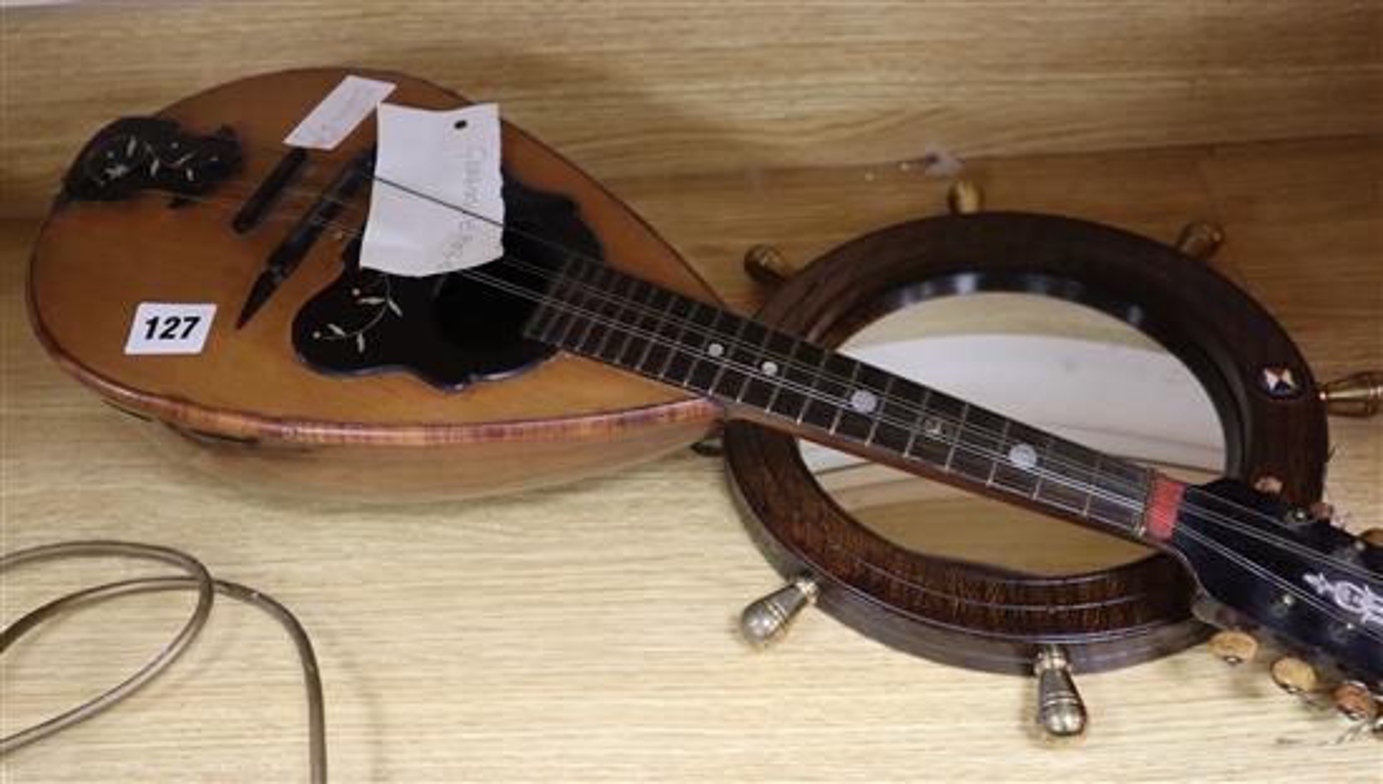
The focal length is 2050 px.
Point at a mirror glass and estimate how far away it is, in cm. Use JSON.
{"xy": [1042, 393], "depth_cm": 80.7}
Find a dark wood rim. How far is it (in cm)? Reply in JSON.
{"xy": [981, 591], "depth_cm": 73.1}
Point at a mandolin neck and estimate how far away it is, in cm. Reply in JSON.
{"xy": [833, 395], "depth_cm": 73.7}
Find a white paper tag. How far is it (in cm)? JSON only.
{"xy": [436, 192], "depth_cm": 81.0}
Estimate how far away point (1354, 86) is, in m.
0.901
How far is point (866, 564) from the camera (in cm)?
74.2
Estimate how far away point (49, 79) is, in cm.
89.2
